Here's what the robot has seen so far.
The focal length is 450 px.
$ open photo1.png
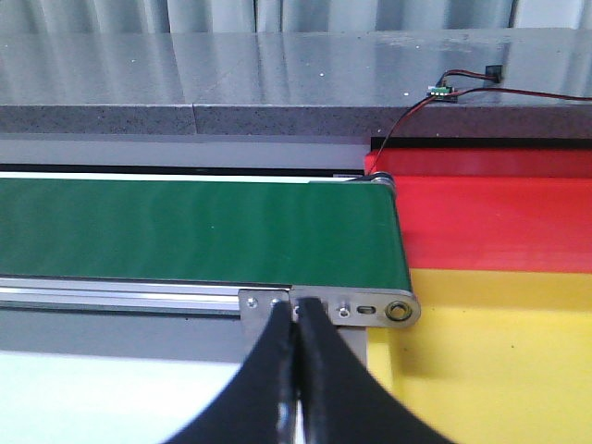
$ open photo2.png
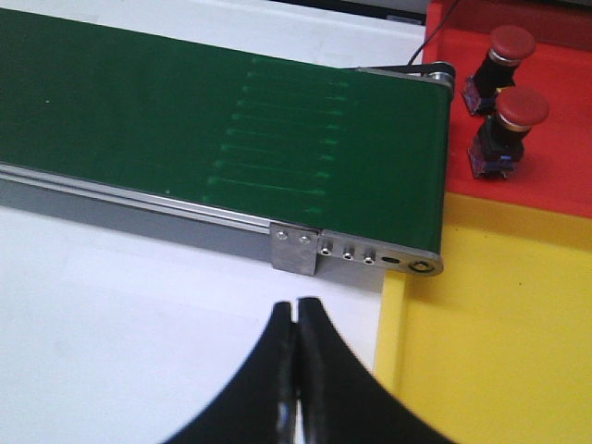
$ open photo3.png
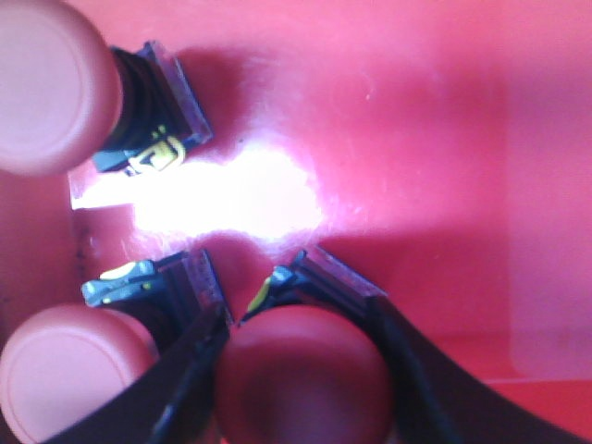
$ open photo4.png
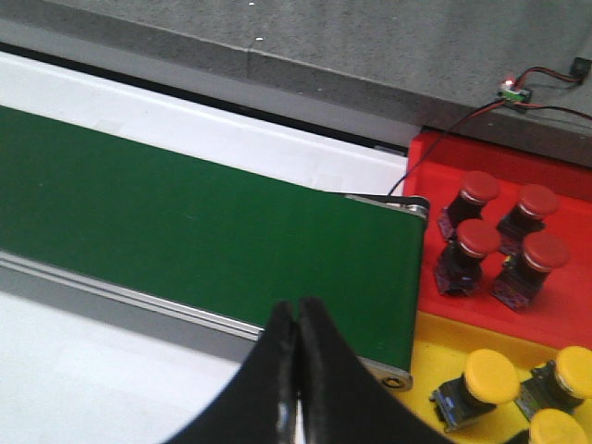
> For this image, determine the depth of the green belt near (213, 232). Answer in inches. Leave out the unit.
15.0
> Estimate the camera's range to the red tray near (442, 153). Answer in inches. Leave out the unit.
22.0
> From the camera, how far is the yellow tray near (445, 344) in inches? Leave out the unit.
16.0
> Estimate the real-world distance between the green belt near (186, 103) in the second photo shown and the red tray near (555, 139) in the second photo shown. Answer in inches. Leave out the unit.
13.1
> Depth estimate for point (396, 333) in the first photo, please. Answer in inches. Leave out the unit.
13.5
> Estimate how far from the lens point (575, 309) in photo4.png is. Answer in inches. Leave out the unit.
17.6
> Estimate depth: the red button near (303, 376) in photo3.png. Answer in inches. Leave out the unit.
3.4
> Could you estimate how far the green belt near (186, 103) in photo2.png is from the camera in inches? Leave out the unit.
13.7
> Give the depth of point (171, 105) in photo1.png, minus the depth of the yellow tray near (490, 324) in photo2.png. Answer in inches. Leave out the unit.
9.3
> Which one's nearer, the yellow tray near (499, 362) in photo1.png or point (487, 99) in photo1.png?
yellow tray near (499, 362) in photo1.png
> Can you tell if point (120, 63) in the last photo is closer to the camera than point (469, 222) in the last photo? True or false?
False.
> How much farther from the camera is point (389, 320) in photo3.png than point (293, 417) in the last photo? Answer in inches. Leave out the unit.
1.1
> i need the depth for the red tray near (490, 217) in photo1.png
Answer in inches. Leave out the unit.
19.0
